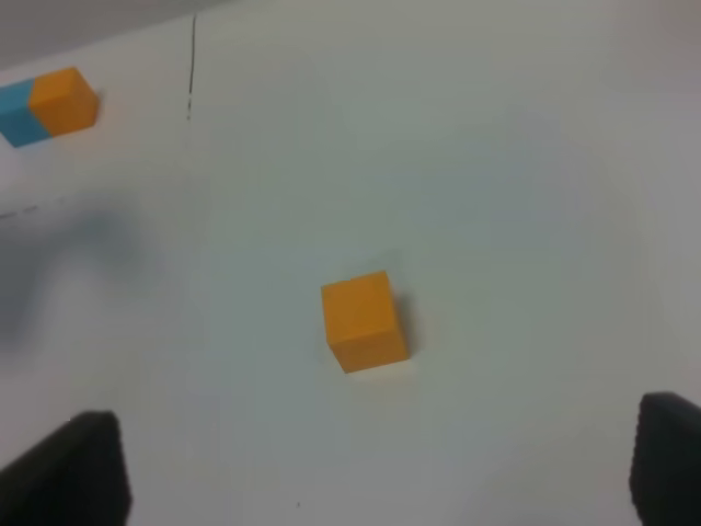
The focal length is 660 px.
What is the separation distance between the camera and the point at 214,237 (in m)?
0.42

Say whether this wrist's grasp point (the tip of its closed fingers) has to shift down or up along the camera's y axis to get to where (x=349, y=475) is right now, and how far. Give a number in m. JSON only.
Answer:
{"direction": "down", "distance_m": 0.067}

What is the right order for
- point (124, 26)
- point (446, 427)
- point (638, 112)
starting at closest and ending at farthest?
point (446, 427) < point (638, 112) < point (124, 26)

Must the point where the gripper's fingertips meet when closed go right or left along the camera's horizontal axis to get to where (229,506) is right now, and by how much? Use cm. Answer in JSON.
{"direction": "left", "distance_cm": 6.1}

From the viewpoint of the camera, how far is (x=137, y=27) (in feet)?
1.94

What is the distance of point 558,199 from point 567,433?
0.14 metres

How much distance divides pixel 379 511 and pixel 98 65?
45.3cm

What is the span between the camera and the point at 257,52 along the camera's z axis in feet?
1.76

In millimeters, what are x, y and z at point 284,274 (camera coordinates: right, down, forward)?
(-38, 4, 393)

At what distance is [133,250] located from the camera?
1.406ft

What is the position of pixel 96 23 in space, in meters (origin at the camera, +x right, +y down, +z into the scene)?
(-0.219, -0.212, 0.580)

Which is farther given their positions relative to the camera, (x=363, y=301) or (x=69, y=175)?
(x=69, y=175)

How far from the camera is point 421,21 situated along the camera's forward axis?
1.699 feet

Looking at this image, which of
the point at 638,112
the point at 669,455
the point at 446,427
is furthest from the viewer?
the point at 638,112

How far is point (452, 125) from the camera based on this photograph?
441 millimetres

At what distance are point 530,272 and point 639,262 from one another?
0.180 feet

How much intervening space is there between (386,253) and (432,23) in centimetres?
22.5

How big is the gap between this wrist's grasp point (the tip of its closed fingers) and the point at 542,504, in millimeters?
199

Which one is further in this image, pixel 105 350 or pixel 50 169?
pixel 50 169

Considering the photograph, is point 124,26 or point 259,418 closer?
point 259,418

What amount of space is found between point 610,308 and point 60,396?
0.30 metres

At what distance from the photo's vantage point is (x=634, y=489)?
0.394 ft

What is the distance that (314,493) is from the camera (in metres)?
0.31

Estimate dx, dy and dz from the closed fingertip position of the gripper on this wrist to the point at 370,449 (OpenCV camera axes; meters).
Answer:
(0.006, 0.057, 0.197)

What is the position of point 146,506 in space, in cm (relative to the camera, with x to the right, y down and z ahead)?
(-9.8, 11.6, 32.2)

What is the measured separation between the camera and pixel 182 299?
1.297 feet

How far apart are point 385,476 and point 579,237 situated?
169 mm
